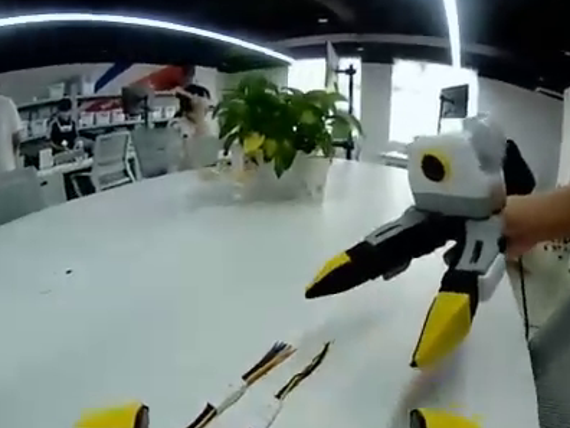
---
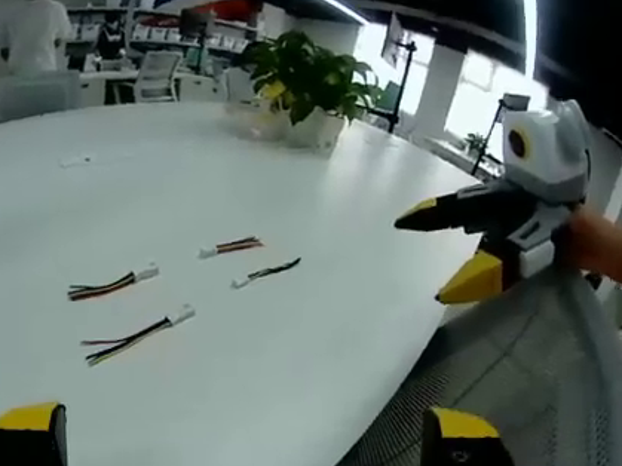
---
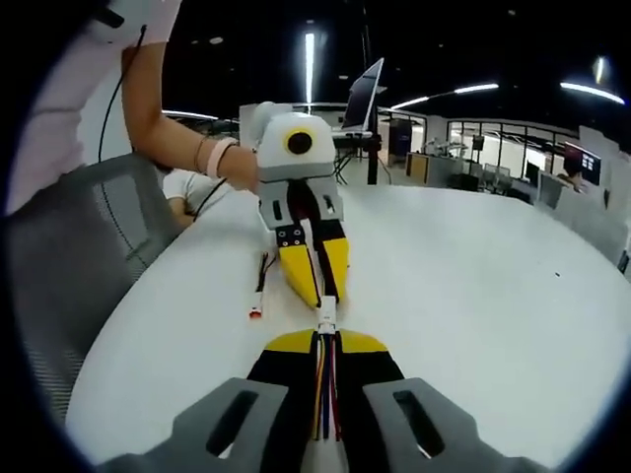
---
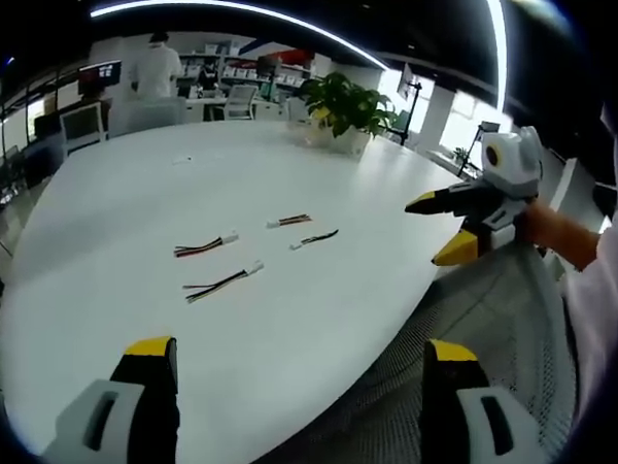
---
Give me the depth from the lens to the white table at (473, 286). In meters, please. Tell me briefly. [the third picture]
Roughly 0.18 m from the viewpoint.
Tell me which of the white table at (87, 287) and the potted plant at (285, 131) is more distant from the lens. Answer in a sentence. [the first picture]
It's the potted plant.
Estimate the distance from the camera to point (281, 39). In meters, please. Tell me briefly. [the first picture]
Roughly 4.72 m.
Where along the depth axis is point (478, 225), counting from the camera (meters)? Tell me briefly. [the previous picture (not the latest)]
Somewhere near 0.34 m.
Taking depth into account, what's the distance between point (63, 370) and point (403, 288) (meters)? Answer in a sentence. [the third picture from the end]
It's about 0.37 m.
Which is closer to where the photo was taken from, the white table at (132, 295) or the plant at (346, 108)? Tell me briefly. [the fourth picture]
Closer: the white table
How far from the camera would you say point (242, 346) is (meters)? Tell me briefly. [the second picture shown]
Somewhere near 0.24 m.
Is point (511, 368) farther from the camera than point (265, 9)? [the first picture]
No.
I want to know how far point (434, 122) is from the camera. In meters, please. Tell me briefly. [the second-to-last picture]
4.77 m from the camera.
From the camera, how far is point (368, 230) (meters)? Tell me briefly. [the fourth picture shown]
Estimated at 0.39 m.
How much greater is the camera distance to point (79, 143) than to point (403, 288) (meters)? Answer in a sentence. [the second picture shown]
Point (79, 143) sits 0.15 m further back.
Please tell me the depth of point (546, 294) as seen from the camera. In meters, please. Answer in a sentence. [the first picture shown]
Point (546, 294) sits about 1.76 m away.
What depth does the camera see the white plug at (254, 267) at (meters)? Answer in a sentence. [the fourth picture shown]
It's about 0.26 m away.
